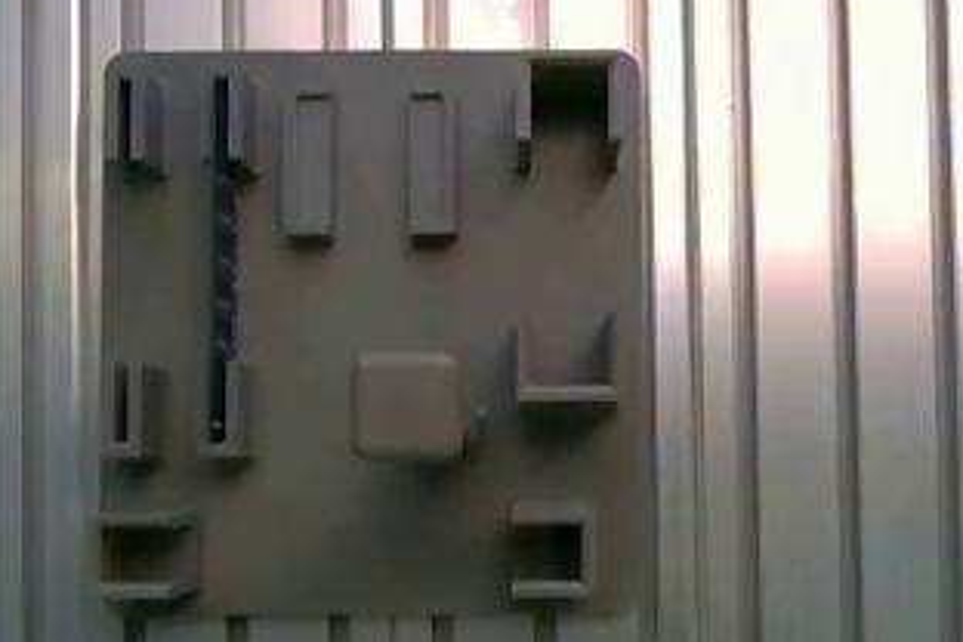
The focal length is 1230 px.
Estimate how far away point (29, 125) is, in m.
0.473
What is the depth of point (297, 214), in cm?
45.7
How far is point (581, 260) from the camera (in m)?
0.468
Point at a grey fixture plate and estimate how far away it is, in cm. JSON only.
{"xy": [378, 288], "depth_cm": 46.3}
